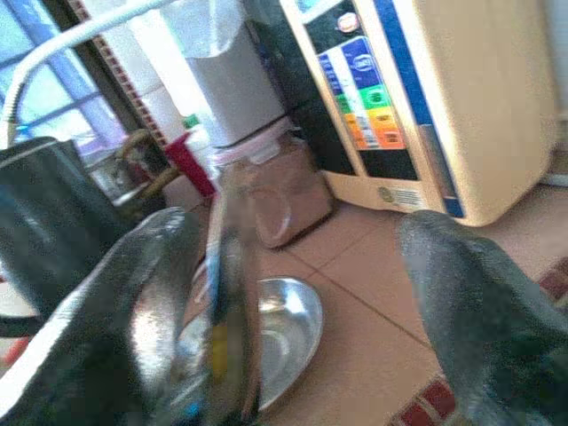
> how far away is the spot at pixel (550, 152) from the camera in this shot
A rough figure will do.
About 320 millimetres.
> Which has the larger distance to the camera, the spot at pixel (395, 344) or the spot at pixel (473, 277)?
The spot at pixel (395, 344).
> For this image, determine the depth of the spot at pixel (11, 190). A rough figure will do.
About 379 millimetres.
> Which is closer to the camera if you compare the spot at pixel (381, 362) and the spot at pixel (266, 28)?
The spot at pixel (381, 362).
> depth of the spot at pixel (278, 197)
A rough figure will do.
About 435 millimetres.
